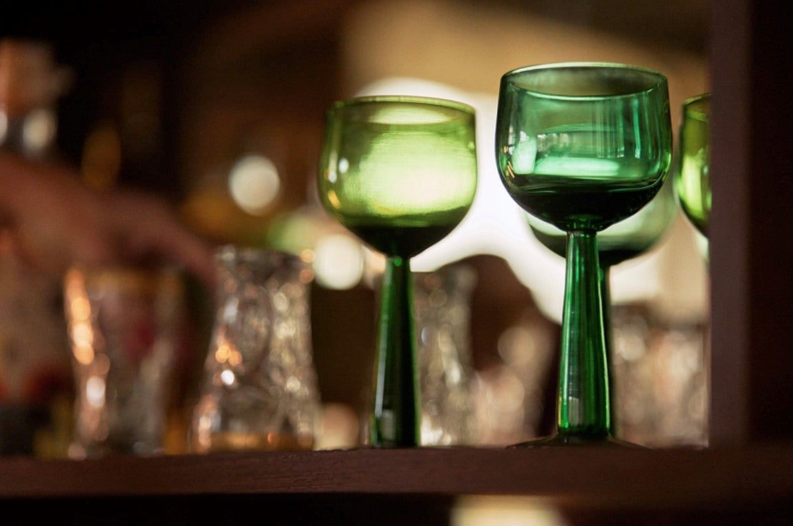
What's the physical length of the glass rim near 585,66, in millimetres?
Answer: I'd guess 64 mm.
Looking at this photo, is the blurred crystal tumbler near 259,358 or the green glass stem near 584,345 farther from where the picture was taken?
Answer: The blurred crystal tumbler, by depth.
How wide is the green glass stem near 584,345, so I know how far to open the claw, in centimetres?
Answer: It measures about 1.6 cm.
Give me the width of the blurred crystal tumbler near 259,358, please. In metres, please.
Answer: Around 0.052 m across.
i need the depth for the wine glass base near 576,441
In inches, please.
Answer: Somewhere near 24.7 in.
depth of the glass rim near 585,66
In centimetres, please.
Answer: It's about 66.1 cm away.
